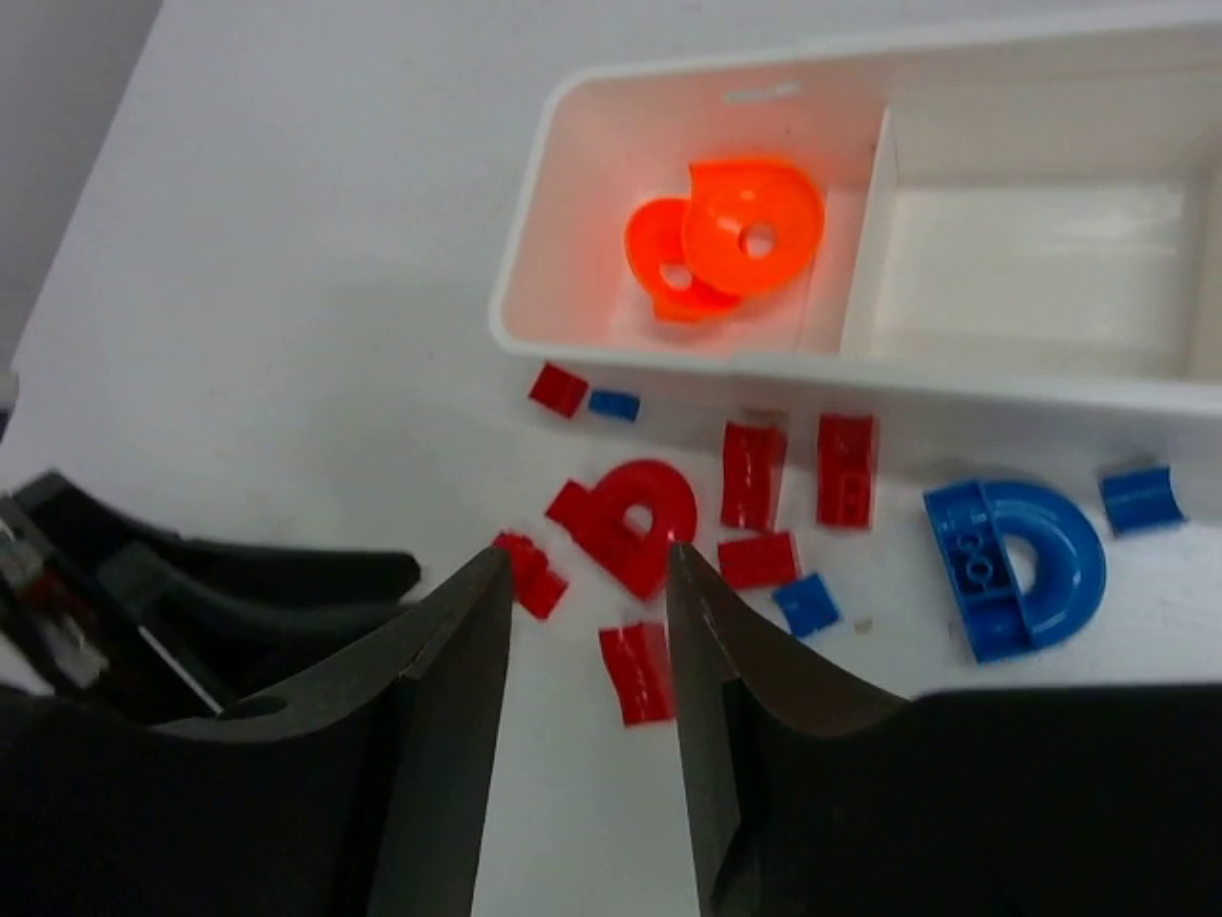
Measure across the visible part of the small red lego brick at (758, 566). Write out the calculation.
Real span ≈ 1.5 cm
Edges: (754, 538), (761, 585)
Span in pixels = √((761 - 754)² + (585 - 538)²) = 48 px
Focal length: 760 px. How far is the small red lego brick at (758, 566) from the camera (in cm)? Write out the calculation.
Depth = focal length × real span / span in pixels = 760 × 1.5 / 48 = 23.8 cm
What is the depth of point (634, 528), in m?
0.253
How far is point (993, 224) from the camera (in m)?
0.233
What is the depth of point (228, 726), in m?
0.062
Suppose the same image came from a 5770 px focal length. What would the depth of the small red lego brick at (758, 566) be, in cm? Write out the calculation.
Depth = focal length × real span / span in pixels = 5770 × 1.5 / 48 = 180.3 cm
